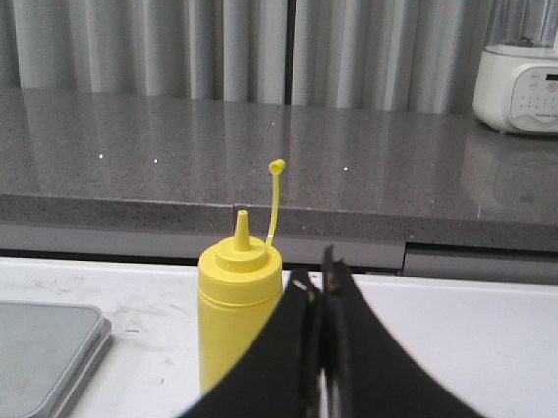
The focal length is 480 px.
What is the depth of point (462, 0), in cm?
106.1
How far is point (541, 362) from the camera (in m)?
0.51
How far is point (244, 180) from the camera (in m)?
0.69
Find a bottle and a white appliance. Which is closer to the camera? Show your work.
Bottle: at (239, 268), depth: about 34.2 cm
White appliance: at (535, 62), depth: about 92.1 cm
Comparison: 34.2 < 92.1
Closer to the camera: bottle
